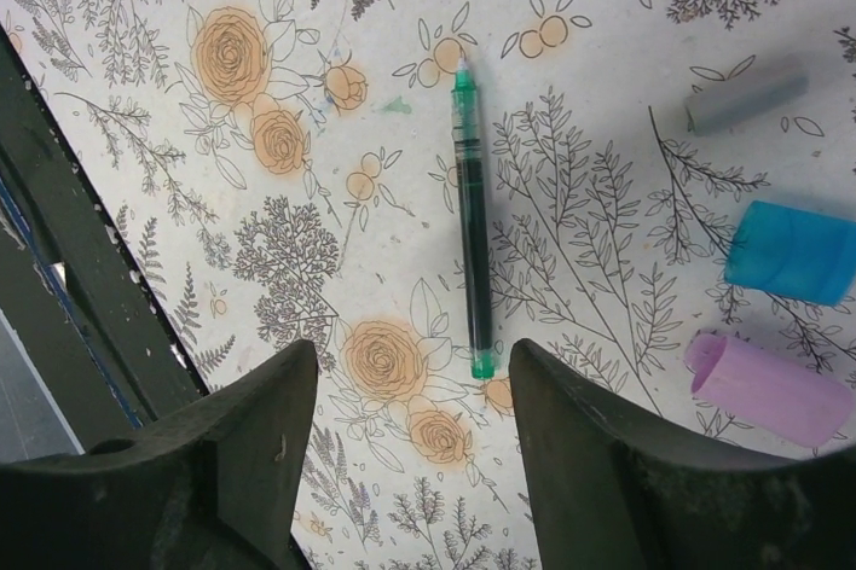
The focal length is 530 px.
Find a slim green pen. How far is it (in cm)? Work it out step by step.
Pixel: (464, 92)
Opposite edges: (460, 58), (486, 378)
Span in the image = √((486 − 460)² + (378 − 58)²) = 321 px
Real span ≈ 12.1 cm
Distance from the camera = focal length × real span / span in the image = 530 × 12.1 / 321 = 20.0 cm
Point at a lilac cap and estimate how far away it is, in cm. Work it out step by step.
Pixel: (781, 397)
Opposite edges: (750, 423), (778, 359)
Span in the image = √((778 − 750)² + (423 − 359)²) = 70 px
Real span ≈ 2.3 cm
Distance from the camera = focal length × real span / span in the image = 530 × 2.3 / 70 = 17.4 cm
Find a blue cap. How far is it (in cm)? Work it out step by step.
Pixel: (799, 249)
Opposite edges: (788, 296), (806, 211)
Span in the image = √((806 − 788)² + (296 − 211)²) = 87 px
Real span ≈ 2.6 cm
Distance from the camera = focal length × real span / span in the image = 530 × 2.6 / 87 = 15.8 cm
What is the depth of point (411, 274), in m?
0.217
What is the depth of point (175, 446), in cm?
7.4
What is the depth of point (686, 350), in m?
0.183
